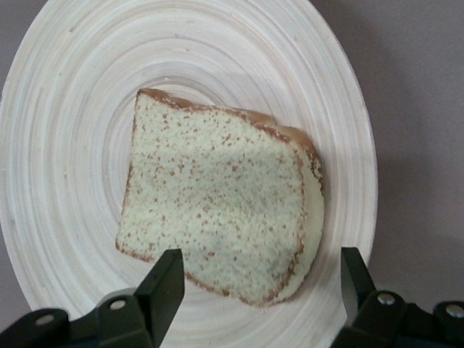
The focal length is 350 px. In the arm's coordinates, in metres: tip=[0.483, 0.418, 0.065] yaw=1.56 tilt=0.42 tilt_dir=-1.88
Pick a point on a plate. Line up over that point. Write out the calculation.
Plate: pixel (184, 15)
Going straight down, the gripper lands at: (289, 240)
Error right in the picture ≈ -0.073 m
Error up in the picture ≈ 0.137 m
Picture right, in the arm's axes = (cos(yaw), sin(yaw)) = (cos(1.56), sin(1.56)) = (0.011, 1.000)
Picture up, in the arm's axes = (-sin(yaw), cos(yaw)) = (-1.000, 0.011)
Move = error right × picture right + error up × picture up = -0.073 × (0.011, 1.000) + 0.137 × (-1.000, 0.011) = (-0.138, -0.071) m
Target = tip + move = (0.483, 0.418) + (-0.138, -0.071) = (0.345, 0.347) m
Distance to move = √((-0.138)² + (-0.071)²) = 0.155 m
Lined up to begin with (within 0.02 m)? 0.155 ≥ 0.02, so no
